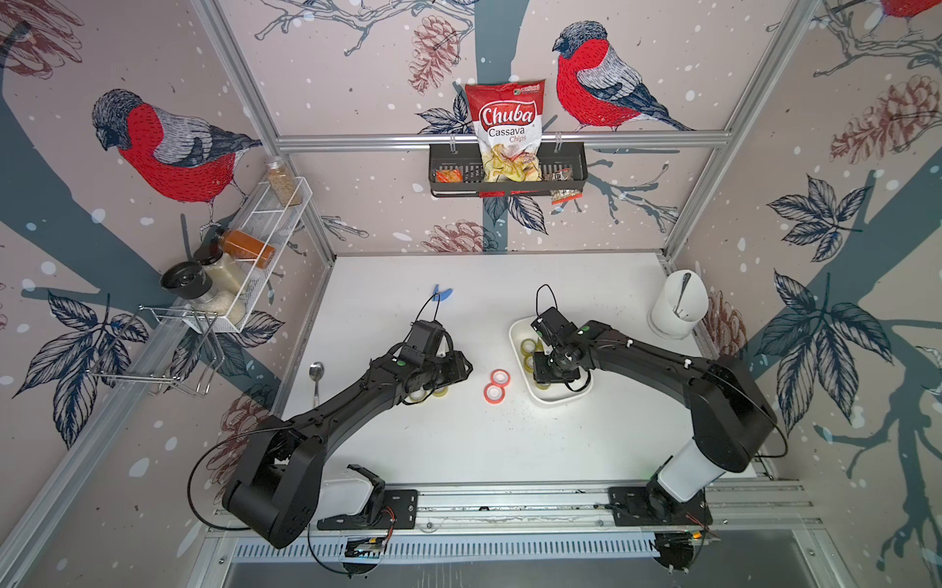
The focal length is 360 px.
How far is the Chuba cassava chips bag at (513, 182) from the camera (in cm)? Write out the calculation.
Physical size ≈ 13.6 cm
Edges: (486, 182), (540, 182)
Apparent size = 540 - 486 = 54 px
Depth = focal length × physical size / apparent size = 360 × 13.6 / 54 = 90.7 cm
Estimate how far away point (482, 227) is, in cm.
120.3
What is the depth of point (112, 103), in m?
0.56
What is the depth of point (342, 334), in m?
1.05
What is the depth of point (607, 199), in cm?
114.7
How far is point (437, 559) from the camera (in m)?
0.70
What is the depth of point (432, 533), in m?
0.72
